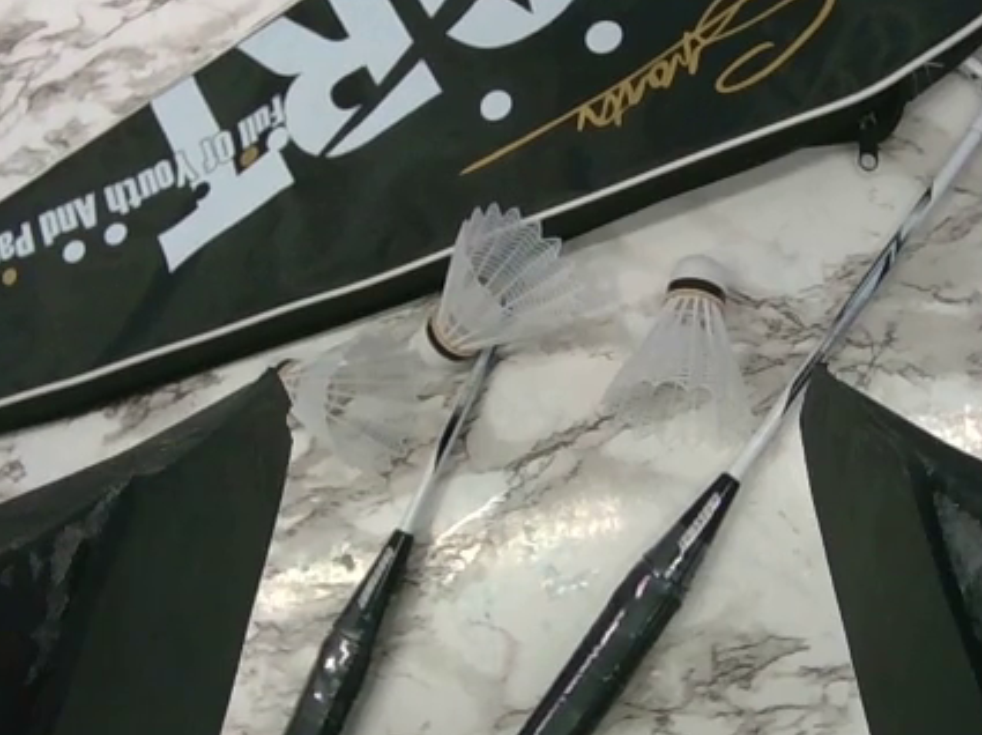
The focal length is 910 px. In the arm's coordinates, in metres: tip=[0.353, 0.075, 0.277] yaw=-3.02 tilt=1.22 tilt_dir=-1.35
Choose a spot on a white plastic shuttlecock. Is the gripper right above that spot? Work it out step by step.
White plastic shuttlecock: pixel (509, 292)
Where the gripper would land: (710, 519)
Gap right in the image ≈ -0.078 m
Gap up in the image ≈ 0.095 m
Image right, in the arm's axes = (cos(yaw), sin(yaw)) = (cos(-3.02), sin(-3.02)) = (-0.993, -0.121)
Image up, in the arm's axes = (-sin(yaw), cos(yaw)) = (0.121, -0.993)
Move = gap right × image right + gap up × image up = -0.078 × (-0.993, -0.121) + 0.095 × (0.121, -0.993) = (0.089, -0.085) m
Target = tip + move = (0.353, 0.075) + (0.089, -0.085) = (0.442, -0.010) m
Length of the move = √(0.089² + (-0.085)²) = 0.123 m
Lined up (within 0.02 m)? 0.123 ≥ 0.02, so no
